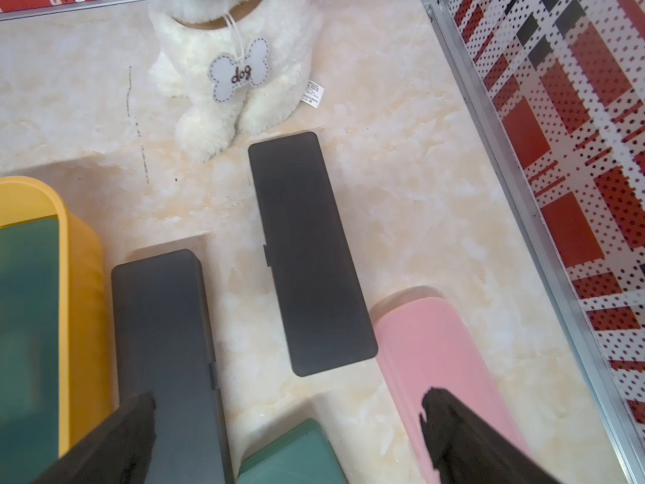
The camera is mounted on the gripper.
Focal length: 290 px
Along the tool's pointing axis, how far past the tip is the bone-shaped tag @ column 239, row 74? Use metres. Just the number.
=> 0.194
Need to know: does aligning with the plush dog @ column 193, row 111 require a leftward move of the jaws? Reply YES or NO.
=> YES.
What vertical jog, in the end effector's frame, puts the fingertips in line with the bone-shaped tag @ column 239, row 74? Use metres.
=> 0.103 up
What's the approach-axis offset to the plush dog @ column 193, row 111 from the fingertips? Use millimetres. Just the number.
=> 233
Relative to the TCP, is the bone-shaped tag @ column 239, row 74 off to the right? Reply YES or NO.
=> NO.
